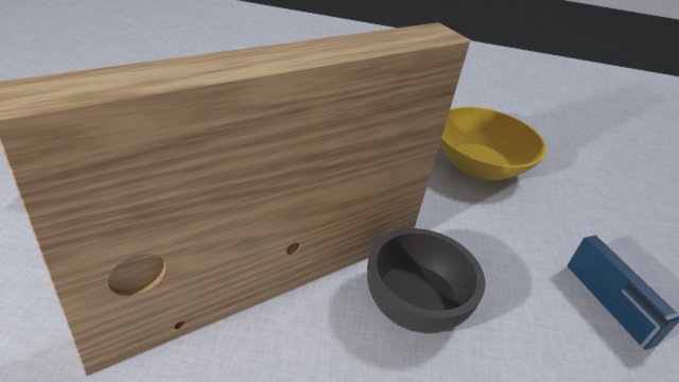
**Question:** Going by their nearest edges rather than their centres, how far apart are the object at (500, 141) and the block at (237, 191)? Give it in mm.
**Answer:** 71 mm

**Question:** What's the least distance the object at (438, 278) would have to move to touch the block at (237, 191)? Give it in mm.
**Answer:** 8 mm

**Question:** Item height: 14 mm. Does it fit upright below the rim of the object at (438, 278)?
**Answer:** yes

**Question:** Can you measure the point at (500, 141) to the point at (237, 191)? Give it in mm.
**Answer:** 281 mm

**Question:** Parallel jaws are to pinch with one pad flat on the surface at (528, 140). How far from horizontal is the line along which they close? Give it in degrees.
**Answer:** 27 deg

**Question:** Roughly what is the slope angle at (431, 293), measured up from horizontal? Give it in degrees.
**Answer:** 0 deg

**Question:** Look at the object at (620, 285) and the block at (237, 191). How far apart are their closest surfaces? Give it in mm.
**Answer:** 103 mm

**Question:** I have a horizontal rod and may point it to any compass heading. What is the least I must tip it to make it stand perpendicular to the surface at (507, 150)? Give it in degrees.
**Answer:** 46 deg

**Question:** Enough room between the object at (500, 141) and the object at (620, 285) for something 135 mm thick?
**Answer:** no

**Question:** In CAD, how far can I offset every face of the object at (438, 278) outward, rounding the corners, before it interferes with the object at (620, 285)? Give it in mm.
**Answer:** 80 mm

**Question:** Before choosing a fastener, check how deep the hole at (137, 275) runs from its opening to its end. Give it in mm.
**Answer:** 4 mm

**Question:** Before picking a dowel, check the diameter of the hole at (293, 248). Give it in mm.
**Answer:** 8 mm

